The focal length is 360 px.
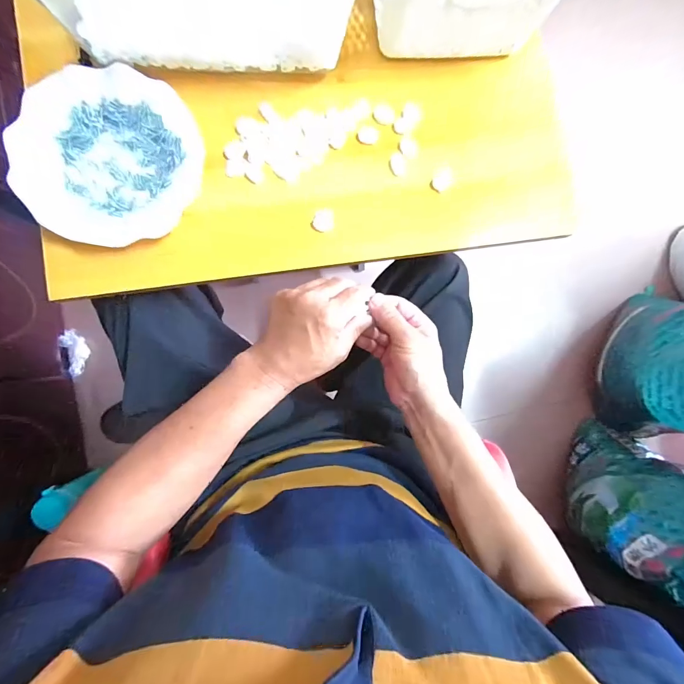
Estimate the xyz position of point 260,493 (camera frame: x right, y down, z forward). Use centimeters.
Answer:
(-8.4, 15.5, 36.7)

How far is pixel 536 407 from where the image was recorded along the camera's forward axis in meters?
1.035

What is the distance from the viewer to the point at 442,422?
0.357 metres

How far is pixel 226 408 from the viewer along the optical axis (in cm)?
33.0

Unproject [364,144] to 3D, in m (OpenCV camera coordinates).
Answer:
(0.026, -0.228, 0.414)

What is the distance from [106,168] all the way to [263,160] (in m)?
0.164

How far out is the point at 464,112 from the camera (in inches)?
16.34

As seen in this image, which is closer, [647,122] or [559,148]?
[559,148]

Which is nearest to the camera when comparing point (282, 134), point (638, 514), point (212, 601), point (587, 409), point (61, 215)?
point (212, 601)

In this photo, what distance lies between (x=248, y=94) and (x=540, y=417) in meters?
1.046

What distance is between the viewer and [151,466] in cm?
31.3

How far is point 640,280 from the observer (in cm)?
97.7

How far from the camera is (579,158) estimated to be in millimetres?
1164

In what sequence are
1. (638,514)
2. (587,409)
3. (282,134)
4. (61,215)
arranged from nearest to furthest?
1. (61,215)
2. (282,134)
3. (638,514)
4. (587,409)

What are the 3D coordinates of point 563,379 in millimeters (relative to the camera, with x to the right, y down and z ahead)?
(624, 106, 1009)

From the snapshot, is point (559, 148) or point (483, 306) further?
point (483, 306)

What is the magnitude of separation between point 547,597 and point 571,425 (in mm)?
836

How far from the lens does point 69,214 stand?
1.188ft

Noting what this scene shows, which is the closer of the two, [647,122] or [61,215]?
[61,215]

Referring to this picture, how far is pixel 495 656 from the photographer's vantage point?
0.682 feet

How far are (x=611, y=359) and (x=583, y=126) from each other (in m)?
0.798

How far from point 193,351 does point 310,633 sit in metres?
0.331

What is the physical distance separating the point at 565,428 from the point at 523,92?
35.89 inches
